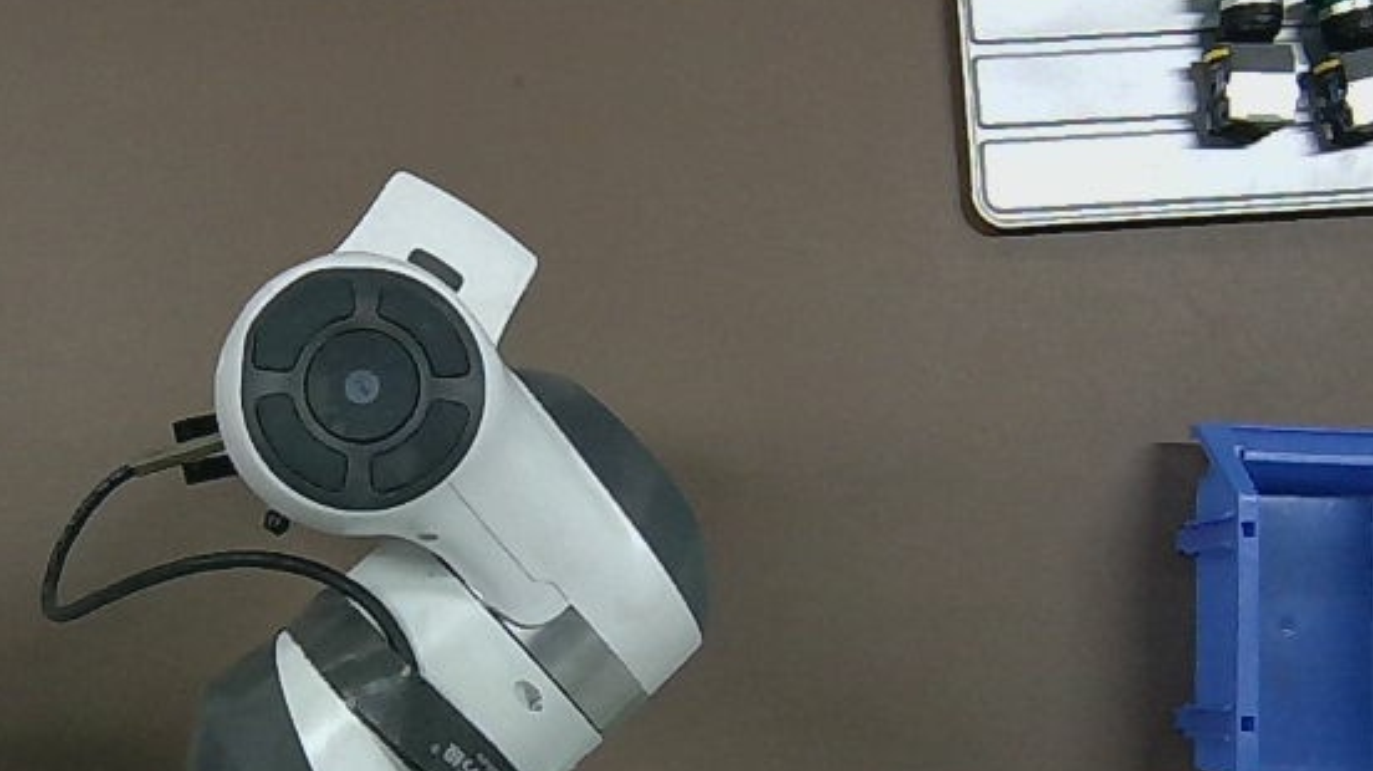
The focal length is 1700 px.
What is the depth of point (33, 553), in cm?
84.9
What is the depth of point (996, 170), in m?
0.874
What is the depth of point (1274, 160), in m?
0.869
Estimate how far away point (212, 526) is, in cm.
84.9
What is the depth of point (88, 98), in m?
0.876
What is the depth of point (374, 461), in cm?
46.9
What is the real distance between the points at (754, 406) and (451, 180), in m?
0.192
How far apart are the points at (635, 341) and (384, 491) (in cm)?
41.0
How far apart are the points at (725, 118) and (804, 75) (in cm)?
4.6
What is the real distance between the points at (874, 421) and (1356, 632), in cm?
26.0
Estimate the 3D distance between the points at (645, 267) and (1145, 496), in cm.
27.5
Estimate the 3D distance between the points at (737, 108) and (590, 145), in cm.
7.8
